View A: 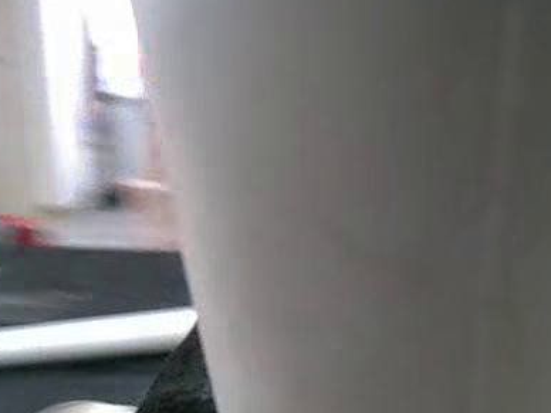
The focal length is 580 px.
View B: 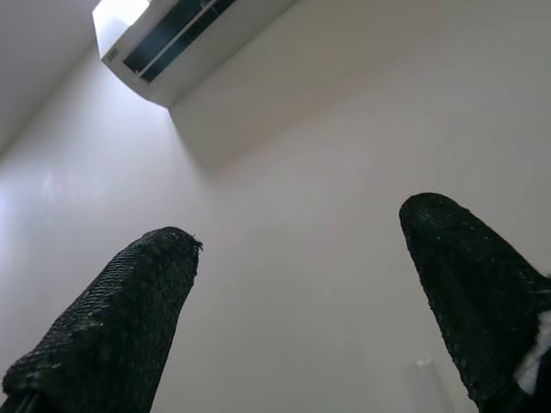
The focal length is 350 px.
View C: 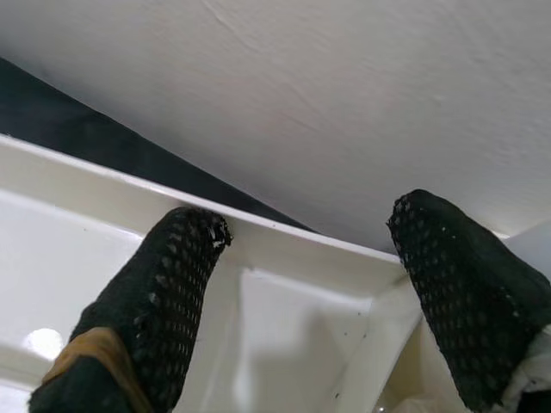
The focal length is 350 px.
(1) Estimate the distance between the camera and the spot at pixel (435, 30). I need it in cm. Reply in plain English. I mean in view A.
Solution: Roughly 3.8 cm.
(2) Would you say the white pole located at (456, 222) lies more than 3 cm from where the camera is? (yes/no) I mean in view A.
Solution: yes
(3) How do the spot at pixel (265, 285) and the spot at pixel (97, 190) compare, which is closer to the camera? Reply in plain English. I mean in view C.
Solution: The spot at pixel (97, 190) is in front.
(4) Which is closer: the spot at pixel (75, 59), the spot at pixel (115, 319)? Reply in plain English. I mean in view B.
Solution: The spot at pixel (115, 319) is nearer.
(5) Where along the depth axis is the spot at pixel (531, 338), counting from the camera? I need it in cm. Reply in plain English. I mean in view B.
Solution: I'd say 5.6 cm.
